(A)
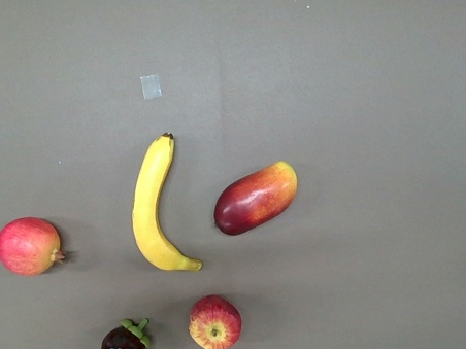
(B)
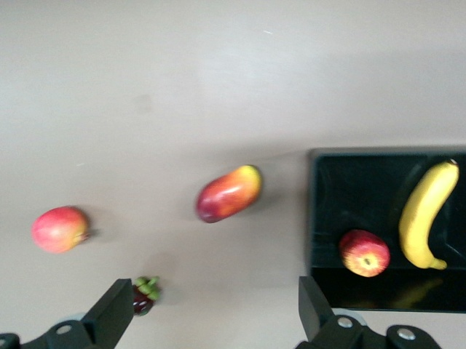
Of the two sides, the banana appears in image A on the left.
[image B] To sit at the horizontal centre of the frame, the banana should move left.
